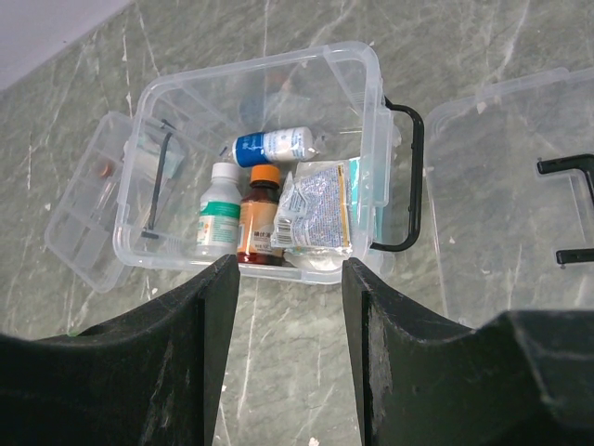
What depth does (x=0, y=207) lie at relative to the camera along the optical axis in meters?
0.594

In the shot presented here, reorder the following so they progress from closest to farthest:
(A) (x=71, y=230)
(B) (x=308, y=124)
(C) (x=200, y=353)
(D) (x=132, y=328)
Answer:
(D) (x=132, y=328)
(C) (x=200, y=353)
(B) (x=308, y=124)
(A) (x=71, y=230)

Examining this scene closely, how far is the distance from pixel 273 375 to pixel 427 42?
1.175ft

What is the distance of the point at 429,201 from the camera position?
1.067 feet

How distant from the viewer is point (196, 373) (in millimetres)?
93

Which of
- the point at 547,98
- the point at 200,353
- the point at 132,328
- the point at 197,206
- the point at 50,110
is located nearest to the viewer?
the point at 132,328

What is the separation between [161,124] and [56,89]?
1.317 feet

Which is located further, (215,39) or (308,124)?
(215,39)

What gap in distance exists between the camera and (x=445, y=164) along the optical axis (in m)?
0.326

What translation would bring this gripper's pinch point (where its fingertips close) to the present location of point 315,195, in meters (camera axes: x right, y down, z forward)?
(0.013, -0.038, 0.170)

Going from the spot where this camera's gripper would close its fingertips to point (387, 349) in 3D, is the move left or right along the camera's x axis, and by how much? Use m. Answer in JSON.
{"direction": "right", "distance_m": 0.019}

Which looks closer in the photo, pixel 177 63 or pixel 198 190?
pixel 198 190

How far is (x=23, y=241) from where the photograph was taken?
0.552 m

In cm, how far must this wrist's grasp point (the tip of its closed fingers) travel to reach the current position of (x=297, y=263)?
21.0

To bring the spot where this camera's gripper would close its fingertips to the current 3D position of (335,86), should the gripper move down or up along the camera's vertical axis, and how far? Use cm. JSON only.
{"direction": "up", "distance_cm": 12.5}

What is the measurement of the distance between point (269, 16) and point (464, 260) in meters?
0.361

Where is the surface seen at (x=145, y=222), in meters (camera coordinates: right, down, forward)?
(-0.143, 0.002, 0.327)

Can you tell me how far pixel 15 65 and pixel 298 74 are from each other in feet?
2.138

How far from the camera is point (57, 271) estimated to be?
507 mm

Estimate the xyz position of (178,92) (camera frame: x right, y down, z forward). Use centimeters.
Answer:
(-11.0, -11.2, 32.0)

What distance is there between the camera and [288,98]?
12.59 inches

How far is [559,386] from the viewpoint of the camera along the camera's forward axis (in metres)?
0.030

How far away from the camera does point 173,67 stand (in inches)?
19.46

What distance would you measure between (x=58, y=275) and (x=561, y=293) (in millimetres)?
587

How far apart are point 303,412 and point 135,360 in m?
0.313

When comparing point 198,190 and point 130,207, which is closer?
point 130,207

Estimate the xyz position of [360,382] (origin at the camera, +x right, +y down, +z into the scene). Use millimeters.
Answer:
(16, 45, 102)
